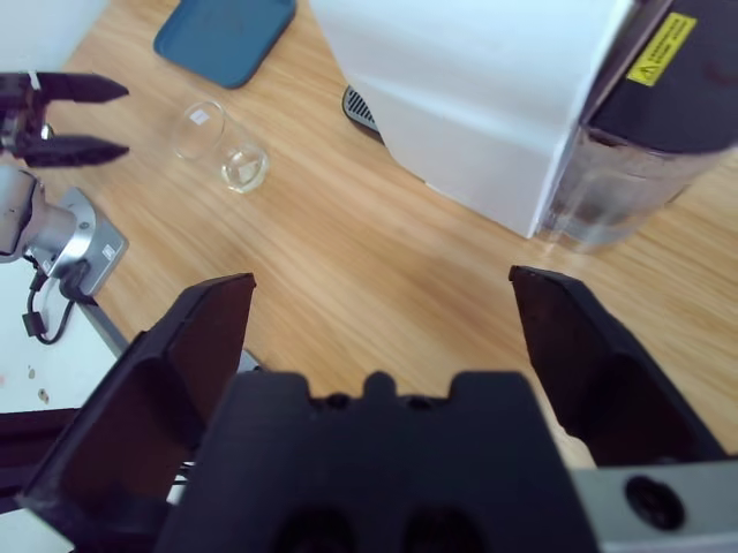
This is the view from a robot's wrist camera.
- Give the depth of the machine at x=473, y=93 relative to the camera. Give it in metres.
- 0.200 metres
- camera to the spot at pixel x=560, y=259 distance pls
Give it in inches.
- 12.4 inches
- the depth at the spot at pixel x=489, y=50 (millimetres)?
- 170 millimetres
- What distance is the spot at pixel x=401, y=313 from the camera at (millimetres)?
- 351 millimetres
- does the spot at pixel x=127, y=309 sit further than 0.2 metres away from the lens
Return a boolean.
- True
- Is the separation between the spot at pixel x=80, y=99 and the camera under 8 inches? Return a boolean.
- False
